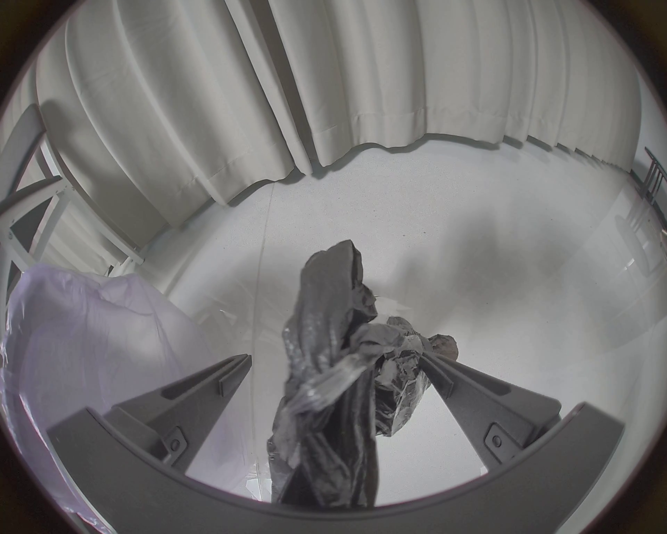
From the lens, point (378, 136) is about 0.38 m away.
Of point (455, 180) and point (205, 197), the camera is farther from point (205, 197).
Point (434, 149) lies at roughly 0.39 m from the camera.
